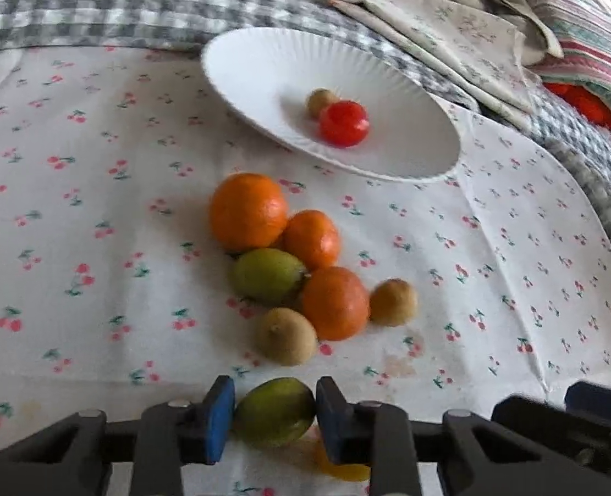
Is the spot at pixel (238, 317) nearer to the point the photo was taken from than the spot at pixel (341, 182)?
yes
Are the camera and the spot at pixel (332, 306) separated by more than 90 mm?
yes
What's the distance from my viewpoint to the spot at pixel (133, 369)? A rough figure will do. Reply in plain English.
It's roughly 160 mm from the lens.
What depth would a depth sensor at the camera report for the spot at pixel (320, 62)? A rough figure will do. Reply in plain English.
Around 362 mm.
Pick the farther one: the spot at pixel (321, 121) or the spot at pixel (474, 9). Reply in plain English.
I think the spot at pixel (474, 9).
